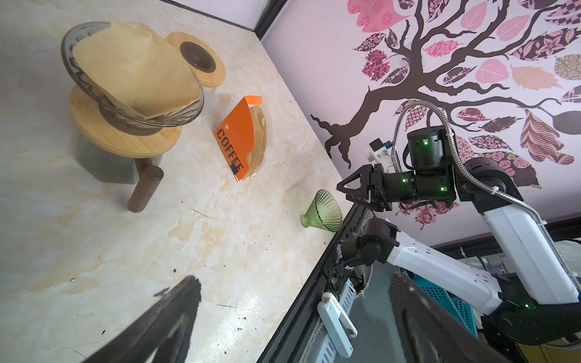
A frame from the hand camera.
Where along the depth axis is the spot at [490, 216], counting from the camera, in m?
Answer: It's 0.330 m away.
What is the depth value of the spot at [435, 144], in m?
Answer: Somewhere near 0.349 m.
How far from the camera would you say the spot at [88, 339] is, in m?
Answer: 0.209 m.
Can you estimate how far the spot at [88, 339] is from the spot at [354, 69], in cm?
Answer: I get 81.0 cm.
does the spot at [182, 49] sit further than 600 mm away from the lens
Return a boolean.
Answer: False
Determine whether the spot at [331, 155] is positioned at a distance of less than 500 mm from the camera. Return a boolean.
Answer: False
